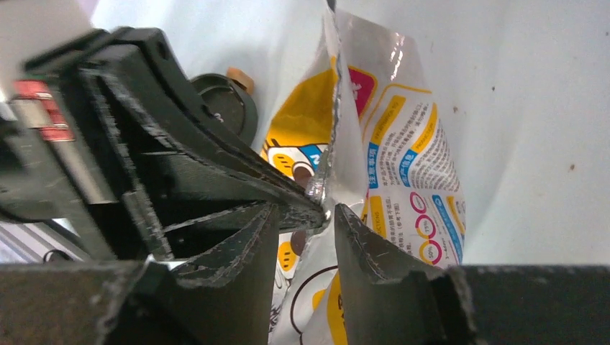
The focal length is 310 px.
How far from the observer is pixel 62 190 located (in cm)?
11.1

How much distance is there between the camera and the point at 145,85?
0.113 meters

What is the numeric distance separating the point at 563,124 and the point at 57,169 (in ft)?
1.449

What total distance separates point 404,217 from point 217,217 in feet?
0.431

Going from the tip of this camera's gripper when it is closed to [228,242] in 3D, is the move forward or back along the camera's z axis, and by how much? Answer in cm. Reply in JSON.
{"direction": "back", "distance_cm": 5.5}

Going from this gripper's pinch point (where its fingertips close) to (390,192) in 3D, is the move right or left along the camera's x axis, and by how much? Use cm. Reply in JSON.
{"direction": "right", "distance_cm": 6.0}

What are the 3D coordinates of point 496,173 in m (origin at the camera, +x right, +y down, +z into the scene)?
(0.218, 0.000, 0.354)

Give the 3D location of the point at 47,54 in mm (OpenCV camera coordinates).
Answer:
(-85, -39, 100)

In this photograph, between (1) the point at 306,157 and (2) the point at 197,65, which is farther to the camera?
(2) the point at 197,65

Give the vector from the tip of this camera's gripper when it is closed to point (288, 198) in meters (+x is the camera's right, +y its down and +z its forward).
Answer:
(-0.009, -0.005, 0.006)

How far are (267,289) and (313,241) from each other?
7.7 cm

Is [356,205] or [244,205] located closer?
[244,205]

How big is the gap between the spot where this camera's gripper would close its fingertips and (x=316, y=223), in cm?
2.2

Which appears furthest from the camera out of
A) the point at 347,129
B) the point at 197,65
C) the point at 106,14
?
the point at 106,14

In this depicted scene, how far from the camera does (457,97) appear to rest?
377mm

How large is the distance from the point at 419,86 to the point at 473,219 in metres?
0.227

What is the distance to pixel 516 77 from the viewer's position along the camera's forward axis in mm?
360

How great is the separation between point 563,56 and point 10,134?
476 millimetres

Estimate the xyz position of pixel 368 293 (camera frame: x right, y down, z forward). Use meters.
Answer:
(0.013, 0.025, 0.066)

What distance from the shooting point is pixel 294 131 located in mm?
227

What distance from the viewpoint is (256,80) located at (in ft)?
1.533

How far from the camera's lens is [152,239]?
5.65 inches

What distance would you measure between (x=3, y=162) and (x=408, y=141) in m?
0.216

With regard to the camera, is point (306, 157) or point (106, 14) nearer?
point (306, 157)

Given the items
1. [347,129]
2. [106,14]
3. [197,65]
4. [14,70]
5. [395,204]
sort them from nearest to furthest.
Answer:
[14,70] < [347,129] < [395,204] < [197,65] < [106,14]

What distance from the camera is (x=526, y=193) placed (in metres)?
0.343

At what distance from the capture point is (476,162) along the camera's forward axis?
0.362m
